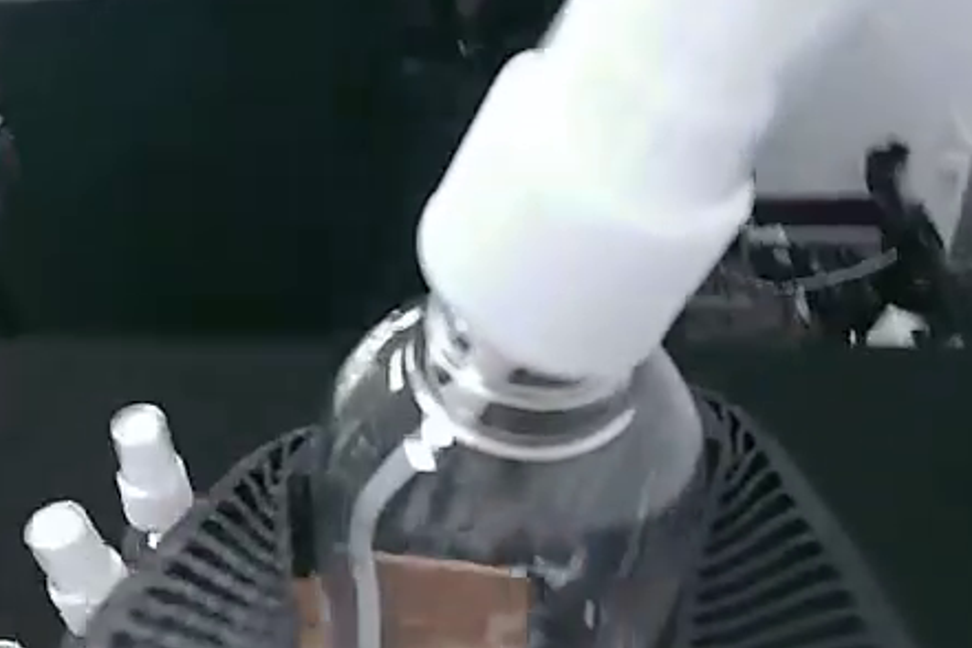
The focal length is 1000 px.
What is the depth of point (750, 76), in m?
0.072
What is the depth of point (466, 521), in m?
0.097
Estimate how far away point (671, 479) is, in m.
0.102
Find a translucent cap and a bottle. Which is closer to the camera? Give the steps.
Translucent cap: at (591, 199), depth ≈ 7.8 cm
Bottle: at (155, 490), depth ≈ 35.0 cm
Compare the depths: 7.8 < 35.0
Closer: translucent cap
